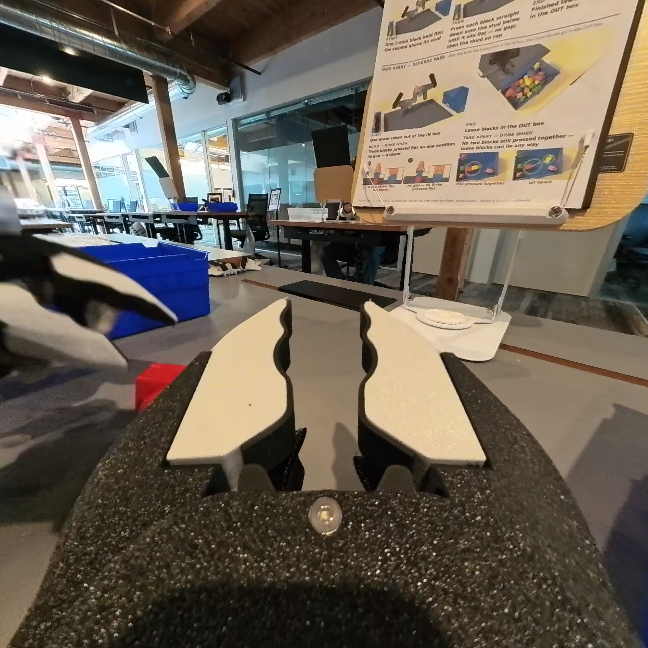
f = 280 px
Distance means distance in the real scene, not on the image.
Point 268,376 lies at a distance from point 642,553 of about twenty-two centimetres.
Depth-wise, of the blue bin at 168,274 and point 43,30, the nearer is the blue bin at 168,274.
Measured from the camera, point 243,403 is seven centimetres away.
